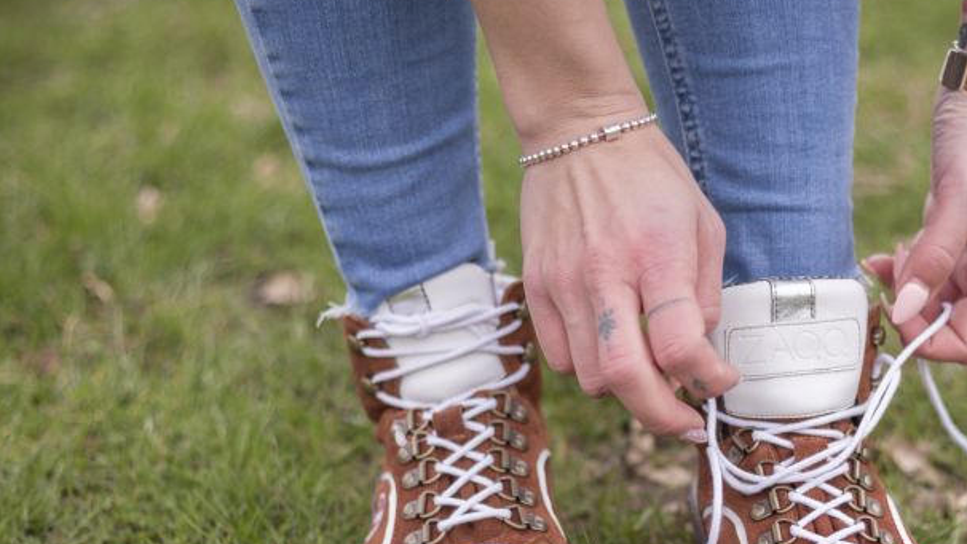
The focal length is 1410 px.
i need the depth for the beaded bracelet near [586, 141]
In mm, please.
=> about 546 mm
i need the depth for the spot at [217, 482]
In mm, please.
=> about 762 mm
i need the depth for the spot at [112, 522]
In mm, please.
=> about 752 mm
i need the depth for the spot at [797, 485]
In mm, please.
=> about 644 mm
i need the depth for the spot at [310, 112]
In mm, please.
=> about 619 mm
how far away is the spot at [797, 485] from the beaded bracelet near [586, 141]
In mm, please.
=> about 193 mm
